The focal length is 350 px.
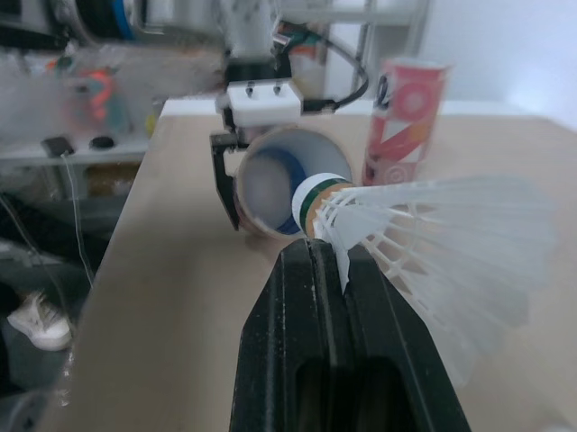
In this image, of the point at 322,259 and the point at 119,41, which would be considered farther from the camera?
the point at 119,41

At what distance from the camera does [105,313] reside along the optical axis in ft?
0.873

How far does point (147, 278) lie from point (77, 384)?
0.314 feet

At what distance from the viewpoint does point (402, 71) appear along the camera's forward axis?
35.1 centimetres

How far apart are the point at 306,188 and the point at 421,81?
11.13 inches

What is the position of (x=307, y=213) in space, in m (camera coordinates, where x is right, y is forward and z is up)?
(0.006, 0.121, 0.001)

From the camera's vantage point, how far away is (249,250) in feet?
1.087

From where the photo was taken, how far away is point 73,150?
3.574 feet

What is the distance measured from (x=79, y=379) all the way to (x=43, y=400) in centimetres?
2.0

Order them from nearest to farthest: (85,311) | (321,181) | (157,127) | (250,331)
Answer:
(250,331), (321,181), (85,311), (157,127)

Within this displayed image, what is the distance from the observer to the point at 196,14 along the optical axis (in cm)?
28.6

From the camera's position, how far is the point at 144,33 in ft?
0.978

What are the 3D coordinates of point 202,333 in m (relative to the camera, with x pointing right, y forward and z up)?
(-0.063, 0.252, -0.083)

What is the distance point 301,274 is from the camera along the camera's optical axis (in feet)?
0.229

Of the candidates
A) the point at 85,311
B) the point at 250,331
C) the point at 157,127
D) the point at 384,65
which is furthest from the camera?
the point at 157,127

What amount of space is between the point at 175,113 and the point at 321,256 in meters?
0.657

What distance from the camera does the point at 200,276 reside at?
301 mm

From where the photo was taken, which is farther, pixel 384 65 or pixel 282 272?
pixel 384 65

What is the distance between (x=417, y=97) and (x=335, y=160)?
15.5 centimetres

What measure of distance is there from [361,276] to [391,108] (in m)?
0.343

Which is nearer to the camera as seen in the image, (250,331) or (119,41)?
(250,331)

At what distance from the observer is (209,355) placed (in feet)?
0.778

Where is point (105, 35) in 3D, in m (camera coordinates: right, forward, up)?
(-0.157, 0.297, 0.154)
